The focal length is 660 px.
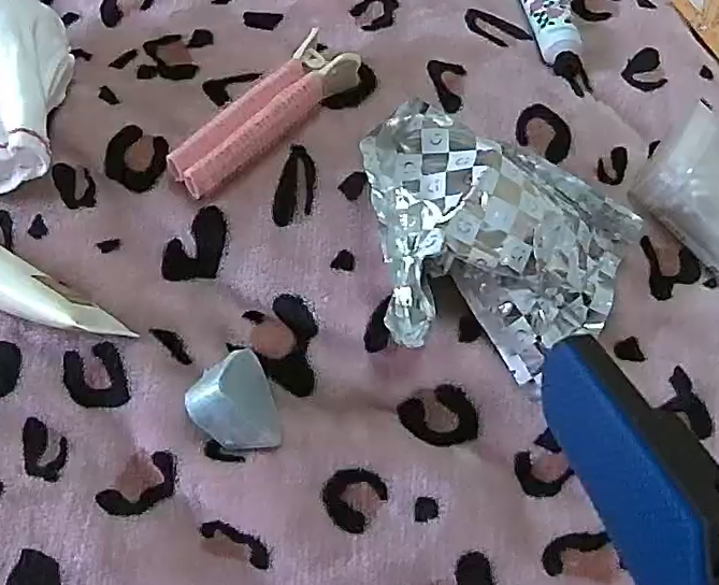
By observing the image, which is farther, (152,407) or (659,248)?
(659,248)

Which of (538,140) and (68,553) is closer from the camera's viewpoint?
(68,553)

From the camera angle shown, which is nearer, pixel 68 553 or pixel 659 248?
pixel 68 553

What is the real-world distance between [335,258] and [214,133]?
3.14 inches

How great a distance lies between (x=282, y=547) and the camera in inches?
9.85

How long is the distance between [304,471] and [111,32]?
26.6cm

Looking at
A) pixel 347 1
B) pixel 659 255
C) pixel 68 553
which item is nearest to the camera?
pixel 68 553

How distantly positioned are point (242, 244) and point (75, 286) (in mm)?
80

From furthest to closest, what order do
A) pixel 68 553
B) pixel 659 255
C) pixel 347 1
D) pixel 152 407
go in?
pixel 347 1, pixel 659 255, pixel 152 407, pixel 68 553

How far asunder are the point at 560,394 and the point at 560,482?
0.568 ft

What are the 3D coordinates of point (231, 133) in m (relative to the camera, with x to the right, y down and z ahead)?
(-0.059, -0.073, 0.294)

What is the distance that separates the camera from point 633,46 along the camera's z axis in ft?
1.179

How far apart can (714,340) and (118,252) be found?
291 mm

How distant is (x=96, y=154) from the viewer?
0.306m

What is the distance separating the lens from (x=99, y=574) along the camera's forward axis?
233 mm

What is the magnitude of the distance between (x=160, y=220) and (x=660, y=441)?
0.842 feet

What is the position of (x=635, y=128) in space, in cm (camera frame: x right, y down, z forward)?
(15.7, -8.4, 34.0)

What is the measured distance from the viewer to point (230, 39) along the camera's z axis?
13.44 inches

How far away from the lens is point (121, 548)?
24.1 centimetres

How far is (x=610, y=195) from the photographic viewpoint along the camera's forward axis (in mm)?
323

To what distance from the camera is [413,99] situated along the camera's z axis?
29.9 cm

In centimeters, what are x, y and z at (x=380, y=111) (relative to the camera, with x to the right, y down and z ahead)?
(1.2, -9.1, 32.6)

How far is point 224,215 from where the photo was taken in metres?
0.300
